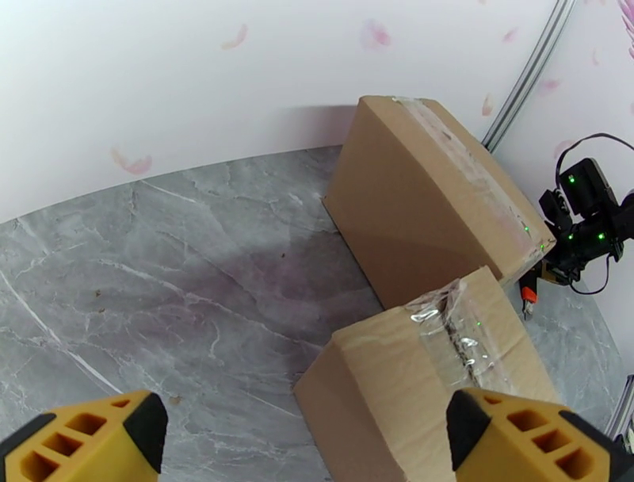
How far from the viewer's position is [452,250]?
0.26m

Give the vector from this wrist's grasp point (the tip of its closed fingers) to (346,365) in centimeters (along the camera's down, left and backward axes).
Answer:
(1.2, -1.7, -7.4)

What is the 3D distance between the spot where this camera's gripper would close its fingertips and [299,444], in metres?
0.22

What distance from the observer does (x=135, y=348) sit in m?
0.28

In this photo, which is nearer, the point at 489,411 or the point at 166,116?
the point at 489,411

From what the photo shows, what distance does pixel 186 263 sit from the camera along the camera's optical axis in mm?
351

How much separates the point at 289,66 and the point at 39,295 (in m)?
0.41

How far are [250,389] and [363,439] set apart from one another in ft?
0.50

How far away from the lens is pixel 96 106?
286mm

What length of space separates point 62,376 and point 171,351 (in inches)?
5.08

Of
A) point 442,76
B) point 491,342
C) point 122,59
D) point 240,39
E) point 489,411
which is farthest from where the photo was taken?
point 442,76

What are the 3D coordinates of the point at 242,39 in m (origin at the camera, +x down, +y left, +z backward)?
(-0.236, 0.075, -0.314)

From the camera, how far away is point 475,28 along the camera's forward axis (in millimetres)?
421

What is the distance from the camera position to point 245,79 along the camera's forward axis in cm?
36.3

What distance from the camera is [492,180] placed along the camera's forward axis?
0.959 feet

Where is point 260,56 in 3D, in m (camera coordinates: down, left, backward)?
(-0.228, 0.059, -0.345)

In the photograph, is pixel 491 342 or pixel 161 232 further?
pixel 161 232

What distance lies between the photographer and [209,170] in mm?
439

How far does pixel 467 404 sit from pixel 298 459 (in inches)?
9.45

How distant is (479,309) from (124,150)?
412 mm

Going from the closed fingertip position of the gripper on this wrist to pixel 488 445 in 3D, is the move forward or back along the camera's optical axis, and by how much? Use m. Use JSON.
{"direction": "back", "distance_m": 0.026}

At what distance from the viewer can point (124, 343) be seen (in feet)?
0.93

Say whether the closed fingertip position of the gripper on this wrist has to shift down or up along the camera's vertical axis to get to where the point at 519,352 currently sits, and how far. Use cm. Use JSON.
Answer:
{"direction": "down", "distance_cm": 2.1}

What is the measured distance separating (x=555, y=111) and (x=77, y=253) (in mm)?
929

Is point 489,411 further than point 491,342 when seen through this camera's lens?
No

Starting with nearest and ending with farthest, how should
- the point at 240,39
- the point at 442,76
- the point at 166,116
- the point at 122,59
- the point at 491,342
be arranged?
the point at 491,342
the point at 122,59
the point at 240,39
the point at 166,116
the point at 442,76

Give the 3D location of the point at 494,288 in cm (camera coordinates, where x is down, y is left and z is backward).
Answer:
(2.8, -13.0, -20.7)
